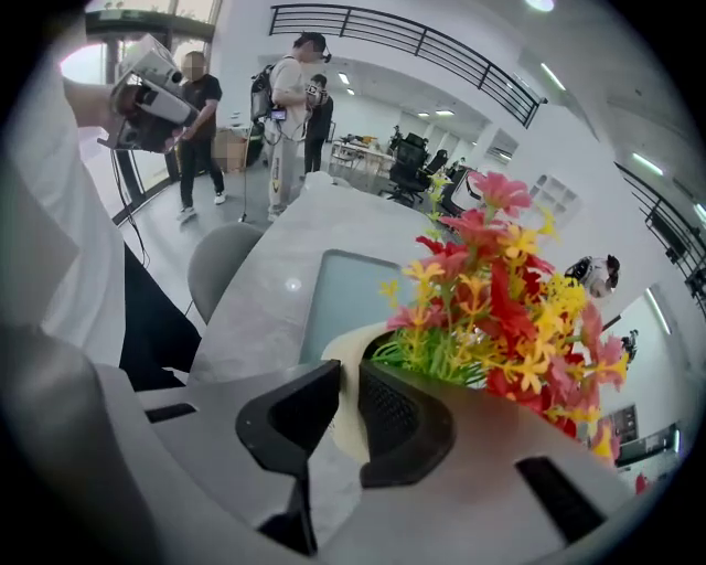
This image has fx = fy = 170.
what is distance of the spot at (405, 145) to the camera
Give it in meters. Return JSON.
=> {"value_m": 2.171}
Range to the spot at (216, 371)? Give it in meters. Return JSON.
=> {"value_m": 0.227}
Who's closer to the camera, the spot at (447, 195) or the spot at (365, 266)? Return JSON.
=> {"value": "spot at (365, 266)"}
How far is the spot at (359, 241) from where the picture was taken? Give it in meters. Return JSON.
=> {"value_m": 0.544}
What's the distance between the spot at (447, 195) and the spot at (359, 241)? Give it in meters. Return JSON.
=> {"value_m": 3.852}
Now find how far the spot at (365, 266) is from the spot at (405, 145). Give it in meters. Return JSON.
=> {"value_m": 2.824}
